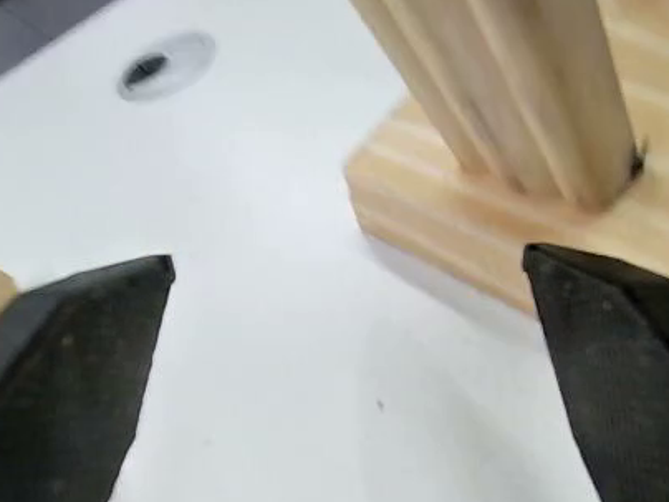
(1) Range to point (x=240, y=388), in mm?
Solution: 173
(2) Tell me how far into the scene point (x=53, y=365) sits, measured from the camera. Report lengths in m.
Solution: 0.061
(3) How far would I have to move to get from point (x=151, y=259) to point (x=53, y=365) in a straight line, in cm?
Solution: 3.4
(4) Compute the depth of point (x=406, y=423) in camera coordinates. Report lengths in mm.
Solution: 153
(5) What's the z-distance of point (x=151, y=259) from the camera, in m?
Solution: 0.092
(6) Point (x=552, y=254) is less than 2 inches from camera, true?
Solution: No.
